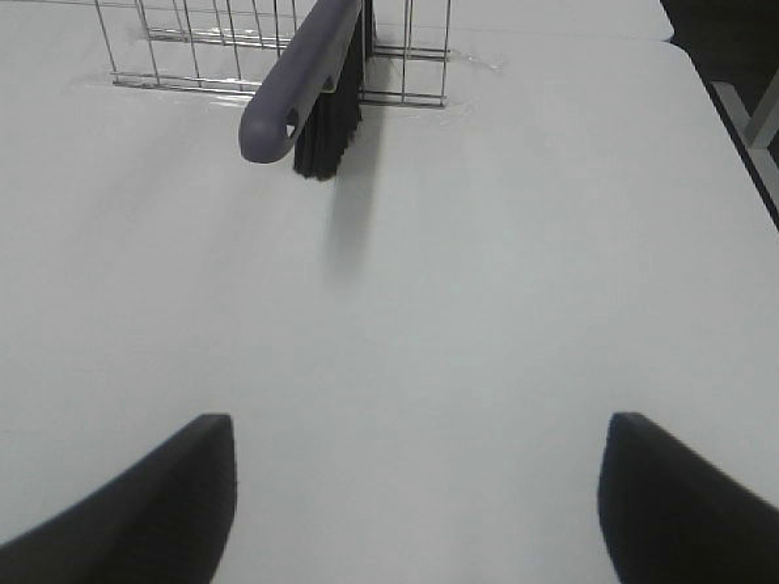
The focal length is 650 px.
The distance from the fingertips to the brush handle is 32.4 centimetres.
